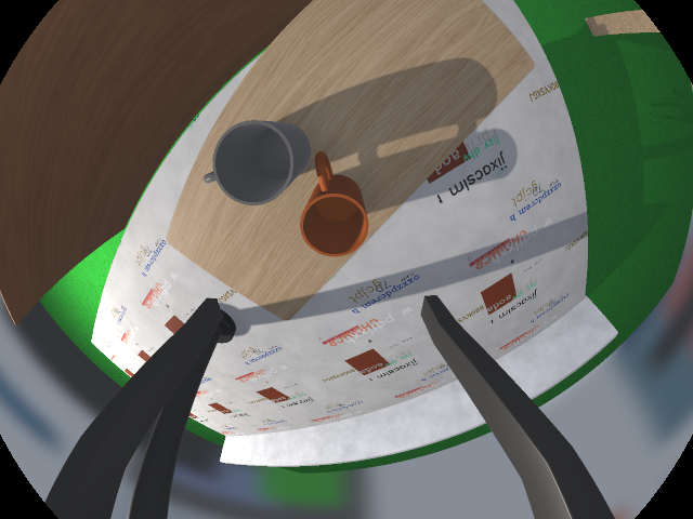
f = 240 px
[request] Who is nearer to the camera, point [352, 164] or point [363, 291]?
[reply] Point [352, 164]
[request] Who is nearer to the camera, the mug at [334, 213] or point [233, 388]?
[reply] The mug at [334, 213]
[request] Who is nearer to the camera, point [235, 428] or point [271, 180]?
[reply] Point [271, 180]
